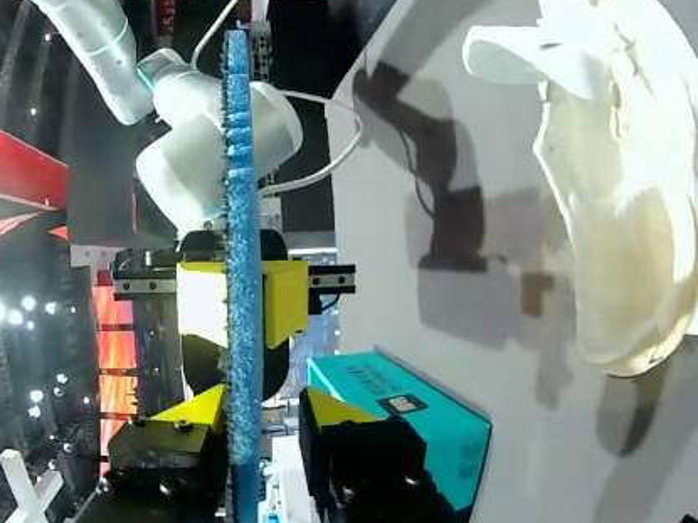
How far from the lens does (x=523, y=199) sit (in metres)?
0.32

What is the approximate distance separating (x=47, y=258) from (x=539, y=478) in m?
6.42

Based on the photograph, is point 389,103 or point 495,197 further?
point 389,103

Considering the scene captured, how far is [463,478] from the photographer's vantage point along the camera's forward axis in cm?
35.5

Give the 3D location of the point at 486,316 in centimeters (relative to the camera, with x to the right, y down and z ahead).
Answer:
(16.2, 6.3, 38.9)

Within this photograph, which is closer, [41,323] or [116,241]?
[116,241]

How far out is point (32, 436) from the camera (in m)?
3.51

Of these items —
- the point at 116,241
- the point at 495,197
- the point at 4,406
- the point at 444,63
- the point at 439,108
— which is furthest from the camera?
the point at 4,406

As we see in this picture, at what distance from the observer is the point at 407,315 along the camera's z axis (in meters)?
0.58

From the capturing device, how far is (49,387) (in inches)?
163.02

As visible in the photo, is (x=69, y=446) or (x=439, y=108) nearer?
(x=439, y=108)

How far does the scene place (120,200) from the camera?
199.3 cm

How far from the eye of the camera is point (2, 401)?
9.841 ft

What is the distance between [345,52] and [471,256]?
2603 mm

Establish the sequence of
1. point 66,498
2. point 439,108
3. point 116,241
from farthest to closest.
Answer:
point 66,498
point 116,241
point 439,108

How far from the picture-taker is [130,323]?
537.3 centimetres

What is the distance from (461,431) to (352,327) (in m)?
0.50

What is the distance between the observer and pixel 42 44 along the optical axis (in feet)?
10.80

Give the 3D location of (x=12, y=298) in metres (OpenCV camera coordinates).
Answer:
(-4.843, 0.583, 3.447)

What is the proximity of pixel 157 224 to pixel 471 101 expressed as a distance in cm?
240.5

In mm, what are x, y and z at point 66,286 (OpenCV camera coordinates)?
(-4904, 473, 4806)

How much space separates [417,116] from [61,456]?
7282 mm

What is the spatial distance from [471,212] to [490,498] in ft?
1.15
